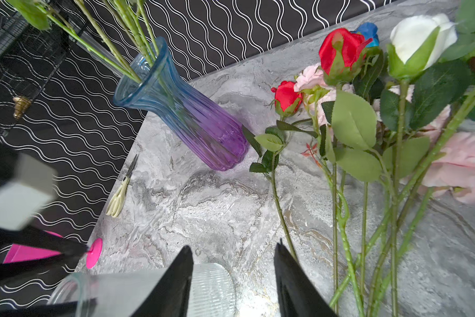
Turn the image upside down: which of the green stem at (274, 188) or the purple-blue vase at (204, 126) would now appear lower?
the purple-blue vase
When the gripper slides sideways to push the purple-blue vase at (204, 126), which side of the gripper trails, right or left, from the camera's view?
right
